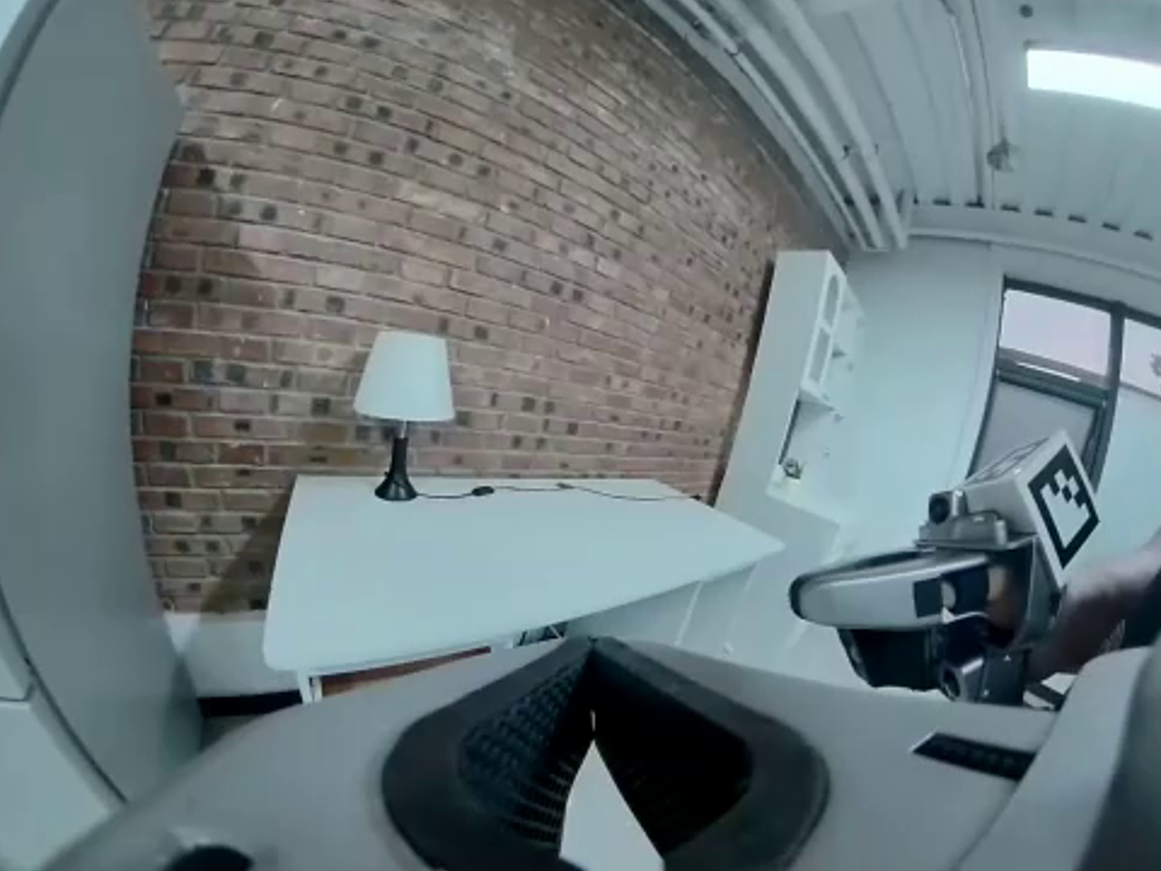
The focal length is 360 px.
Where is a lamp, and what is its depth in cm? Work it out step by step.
Location: (407, 385)
Edge pixels: (373, 416), (453, 416)
Size in pixels = 453 - 373 = 80 px
Real size ~ 16.5 cm
Distance from the camera = focal length * real size / size in pixels = 360 * 16.5 / 80 = 74.2 cm
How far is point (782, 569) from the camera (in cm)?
152.7
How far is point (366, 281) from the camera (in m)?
0.736
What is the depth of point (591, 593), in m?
0.617
